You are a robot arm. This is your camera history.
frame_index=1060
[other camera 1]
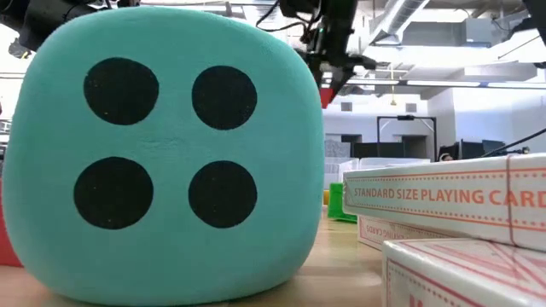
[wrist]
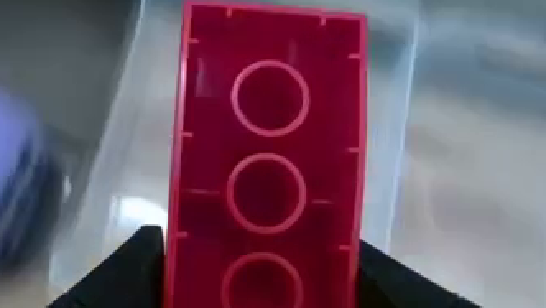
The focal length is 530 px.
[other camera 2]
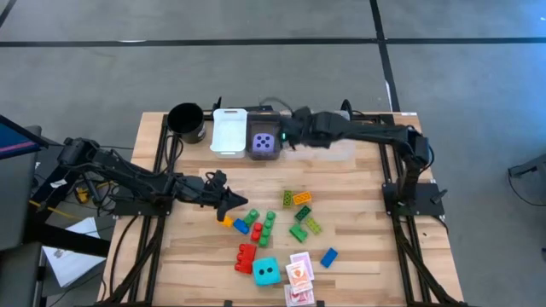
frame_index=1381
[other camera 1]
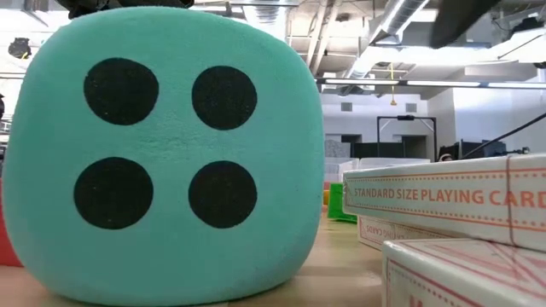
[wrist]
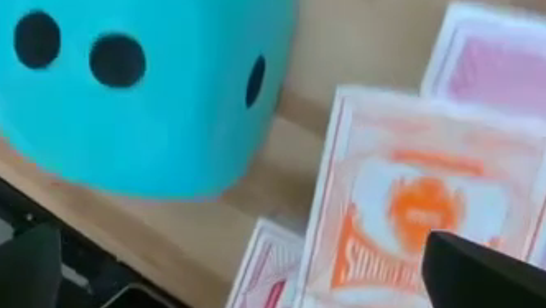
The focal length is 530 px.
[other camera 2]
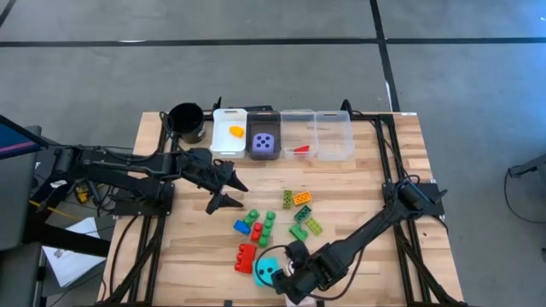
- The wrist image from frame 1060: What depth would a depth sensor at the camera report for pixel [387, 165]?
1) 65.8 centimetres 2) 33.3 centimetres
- 2
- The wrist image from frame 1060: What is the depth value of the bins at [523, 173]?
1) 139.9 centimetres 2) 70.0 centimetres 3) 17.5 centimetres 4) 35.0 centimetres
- 4
